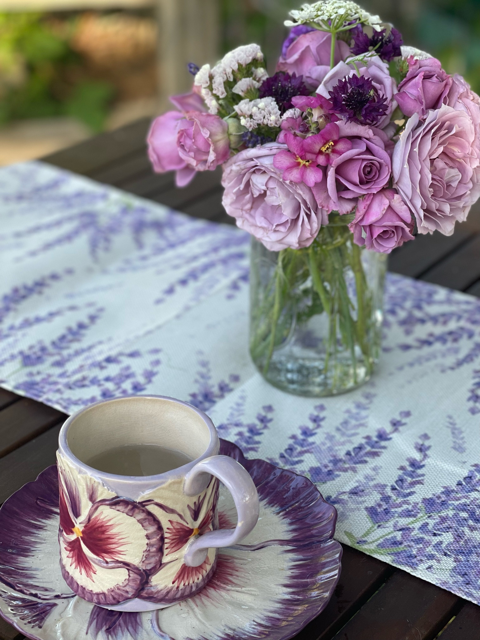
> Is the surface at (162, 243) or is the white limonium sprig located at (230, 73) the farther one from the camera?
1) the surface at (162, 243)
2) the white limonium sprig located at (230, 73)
1) the surface at (162, 243)
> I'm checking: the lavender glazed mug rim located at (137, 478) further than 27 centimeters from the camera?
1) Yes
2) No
1) Yes
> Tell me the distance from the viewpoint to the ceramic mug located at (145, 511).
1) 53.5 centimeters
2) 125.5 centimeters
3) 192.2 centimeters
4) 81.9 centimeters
1) 53.5 centimeters
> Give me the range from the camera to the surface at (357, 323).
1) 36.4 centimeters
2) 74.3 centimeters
2) 74.3 centimeters
